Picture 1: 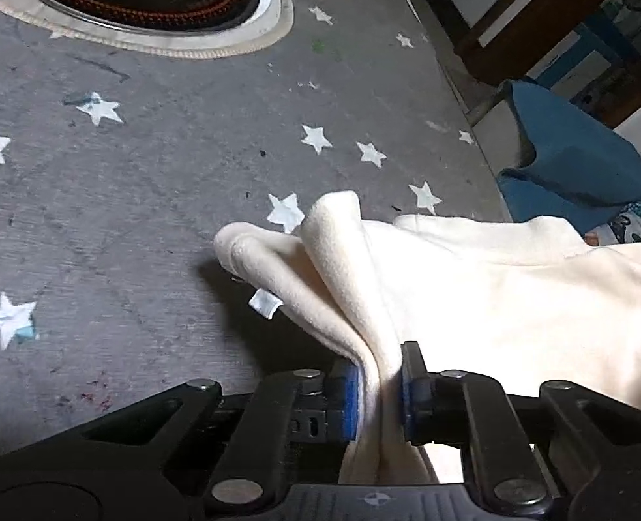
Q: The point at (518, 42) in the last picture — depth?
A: approx. 2.172 meters
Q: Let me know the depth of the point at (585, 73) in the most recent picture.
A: approx. 2.739 meters
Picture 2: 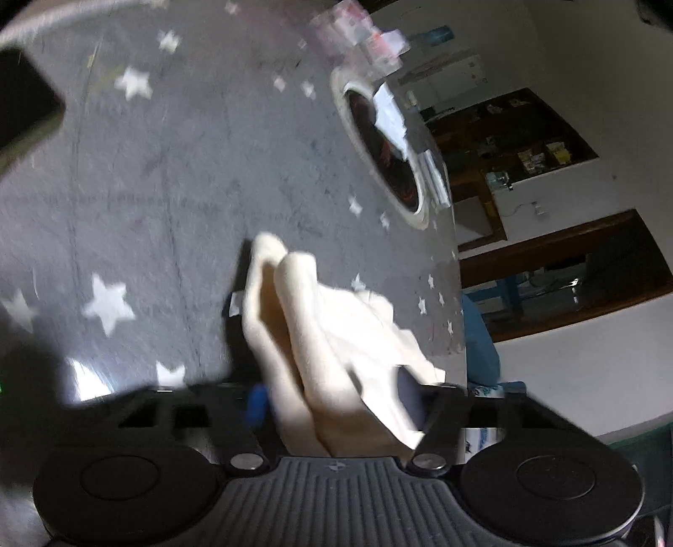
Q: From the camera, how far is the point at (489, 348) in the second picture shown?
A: approx. 1.523 meters
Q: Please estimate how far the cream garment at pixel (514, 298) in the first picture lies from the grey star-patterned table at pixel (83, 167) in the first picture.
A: approx. 0.213 meters
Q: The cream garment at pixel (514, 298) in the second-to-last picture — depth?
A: approx. 0.205 meters
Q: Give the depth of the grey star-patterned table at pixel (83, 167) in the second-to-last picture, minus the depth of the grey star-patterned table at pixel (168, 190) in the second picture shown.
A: 0.076 meters
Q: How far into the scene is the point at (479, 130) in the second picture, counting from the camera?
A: approx. 3.719 meters
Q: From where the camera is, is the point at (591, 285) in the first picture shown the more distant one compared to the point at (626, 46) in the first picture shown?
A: no
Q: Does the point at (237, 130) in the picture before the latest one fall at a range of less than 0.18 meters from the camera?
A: no
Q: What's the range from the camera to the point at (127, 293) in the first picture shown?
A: approx. 0.199 meters
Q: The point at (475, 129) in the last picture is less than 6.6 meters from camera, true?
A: yes
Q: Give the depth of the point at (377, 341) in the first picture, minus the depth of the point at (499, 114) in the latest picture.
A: -3.397 meters
